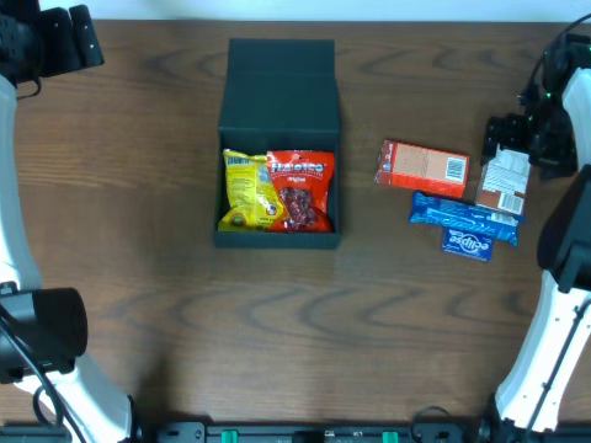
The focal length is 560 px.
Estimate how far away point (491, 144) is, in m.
0.875
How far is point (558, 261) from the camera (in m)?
0.583
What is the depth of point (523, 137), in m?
0.836
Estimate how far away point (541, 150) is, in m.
0.833
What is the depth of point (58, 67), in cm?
62.2
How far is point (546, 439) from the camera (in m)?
0.667
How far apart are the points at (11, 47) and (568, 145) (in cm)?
75.2
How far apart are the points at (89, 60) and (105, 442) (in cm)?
43.9
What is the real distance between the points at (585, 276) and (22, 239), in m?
0.548
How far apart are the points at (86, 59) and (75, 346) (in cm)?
33.2
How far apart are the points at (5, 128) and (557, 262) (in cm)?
54.0
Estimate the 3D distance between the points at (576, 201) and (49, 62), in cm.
57.5
